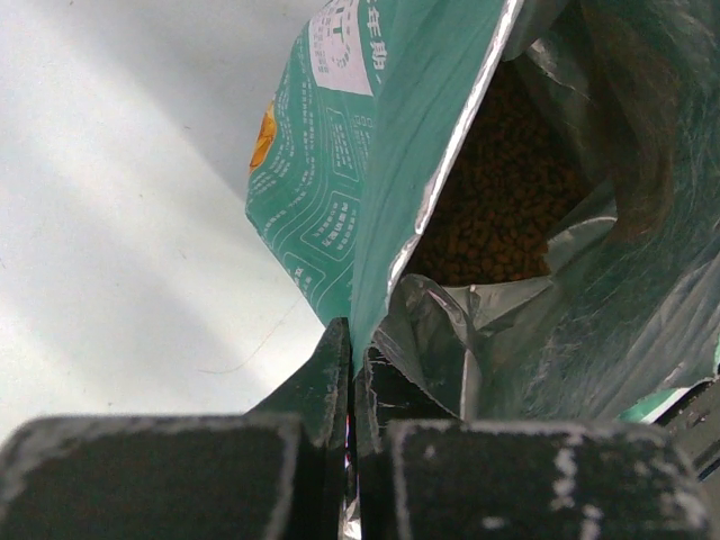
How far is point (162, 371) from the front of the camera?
1.502ft

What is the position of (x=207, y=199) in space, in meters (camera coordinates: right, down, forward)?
(-0.140, -0.065, 0.445)

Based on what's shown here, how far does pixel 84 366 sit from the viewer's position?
461mm

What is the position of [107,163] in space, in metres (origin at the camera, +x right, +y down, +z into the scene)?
(-0.234, -0.099, 0.447)

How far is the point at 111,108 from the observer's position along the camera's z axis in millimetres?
443

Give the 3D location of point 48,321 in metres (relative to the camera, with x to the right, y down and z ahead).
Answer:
(-0.297, 0.049, 0.460)

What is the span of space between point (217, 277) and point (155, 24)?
0.236m

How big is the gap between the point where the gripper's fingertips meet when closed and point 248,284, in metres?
0.316

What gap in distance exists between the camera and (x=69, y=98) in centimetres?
44.5

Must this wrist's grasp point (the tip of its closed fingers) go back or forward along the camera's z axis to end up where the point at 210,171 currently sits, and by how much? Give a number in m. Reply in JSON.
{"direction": "forward", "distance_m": 0.293}

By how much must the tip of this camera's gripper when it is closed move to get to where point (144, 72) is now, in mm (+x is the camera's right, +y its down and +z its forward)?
(-195, -198, 290)

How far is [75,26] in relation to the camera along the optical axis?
17.32 inches

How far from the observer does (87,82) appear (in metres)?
0.443

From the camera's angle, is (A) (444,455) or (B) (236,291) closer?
(A) (444,455)

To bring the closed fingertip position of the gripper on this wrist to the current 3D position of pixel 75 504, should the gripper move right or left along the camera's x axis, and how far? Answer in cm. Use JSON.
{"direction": "left", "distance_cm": 1.6}

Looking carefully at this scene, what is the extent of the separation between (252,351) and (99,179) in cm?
21.4

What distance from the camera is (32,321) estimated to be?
0.460 metres

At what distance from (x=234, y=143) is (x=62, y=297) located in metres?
0.221

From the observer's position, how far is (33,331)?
46.1cm

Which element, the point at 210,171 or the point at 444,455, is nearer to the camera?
the point at 444,455

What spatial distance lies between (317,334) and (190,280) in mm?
129

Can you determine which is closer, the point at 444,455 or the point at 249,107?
the point at 444,455

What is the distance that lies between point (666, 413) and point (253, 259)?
40.4cm

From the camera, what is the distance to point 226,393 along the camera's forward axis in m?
0.456
